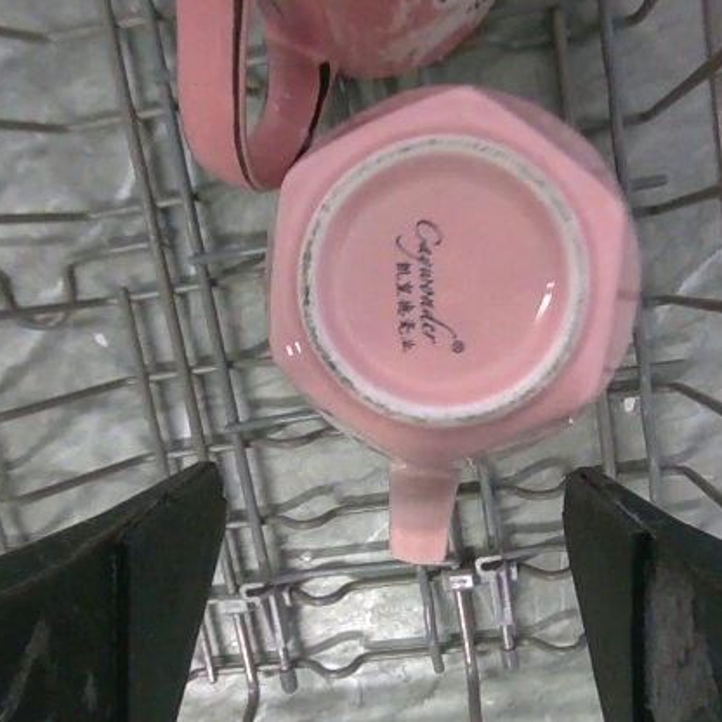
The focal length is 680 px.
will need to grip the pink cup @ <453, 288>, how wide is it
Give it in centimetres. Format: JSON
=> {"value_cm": 6}
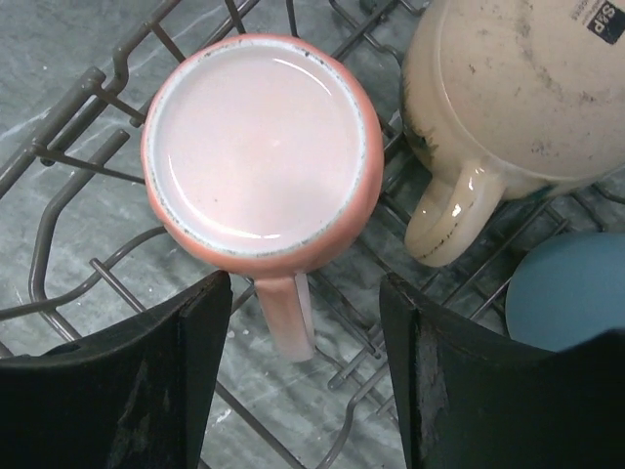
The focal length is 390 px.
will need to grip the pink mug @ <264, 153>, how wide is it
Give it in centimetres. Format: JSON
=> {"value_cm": 8}
